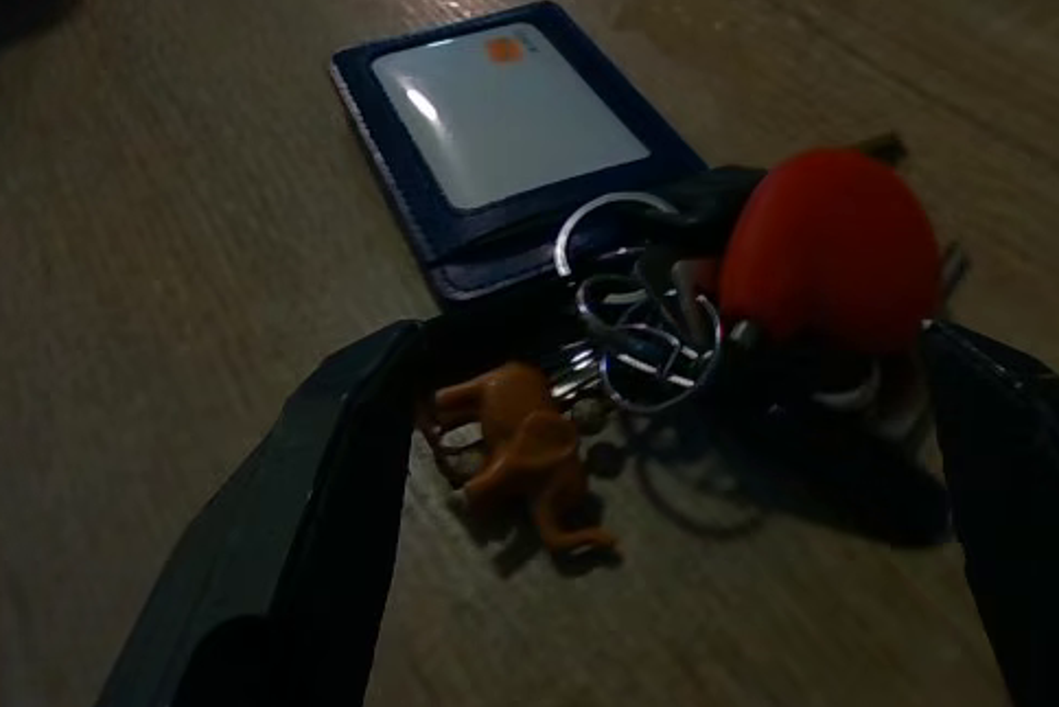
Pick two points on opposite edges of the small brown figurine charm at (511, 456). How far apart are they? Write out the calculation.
Physical span ≈ 3.1 cm
Edges: (480, 377), (547, 548)
Span in pixels = sqrt((547 - 480)^2 + (548 - 377)^2) = 184 px
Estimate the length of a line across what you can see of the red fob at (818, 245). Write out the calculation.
Physical span ≈ 3.8 cm
Edges: (733, 233), (939, 262)
Span in pixels = sqrt((939 - 733)^2 + (262 - 233)^2) = 208 px
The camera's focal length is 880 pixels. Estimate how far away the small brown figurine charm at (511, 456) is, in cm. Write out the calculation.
Distance = focal length * physical span / span in pixels = 880 * 3.1 / 184 = 14.8 cm
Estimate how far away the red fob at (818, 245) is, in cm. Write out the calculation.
Distance = focal length * physical span / span in pixels = 880 * 3.8 / 208 = 16.1 cm
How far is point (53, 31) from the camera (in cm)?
27.1
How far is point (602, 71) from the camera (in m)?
0.222
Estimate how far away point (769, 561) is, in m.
0.144
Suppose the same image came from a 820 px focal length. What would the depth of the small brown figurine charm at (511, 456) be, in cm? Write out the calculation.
Distance = focal length * physical span / span in pixels = 820 * 3.1 / 184 = 13.8 cm
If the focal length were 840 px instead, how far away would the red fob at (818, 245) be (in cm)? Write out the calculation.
Distance = focal length * physical span / span in pixels = 840 * 3.8 / 208 = 15.3 cm
